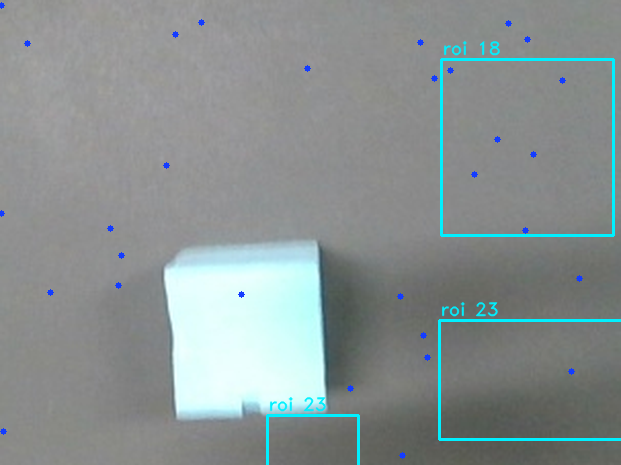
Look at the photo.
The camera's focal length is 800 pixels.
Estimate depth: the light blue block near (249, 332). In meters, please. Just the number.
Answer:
0.314
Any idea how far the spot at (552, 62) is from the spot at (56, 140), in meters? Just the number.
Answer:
0.222
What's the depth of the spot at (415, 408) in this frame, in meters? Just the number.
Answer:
0.373
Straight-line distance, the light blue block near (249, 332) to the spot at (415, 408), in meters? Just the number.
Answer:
0.104
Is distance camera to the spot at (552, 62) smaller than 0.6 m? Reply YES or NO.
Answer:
YES
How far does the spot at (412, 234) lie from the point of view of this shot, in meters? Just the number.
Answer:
0.366
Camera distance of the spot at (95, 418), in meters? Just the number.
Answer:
0.373
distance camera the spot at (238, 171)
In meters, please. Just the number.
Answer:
0.363
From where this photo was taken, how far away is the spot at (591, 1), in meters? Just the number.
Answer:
0.358
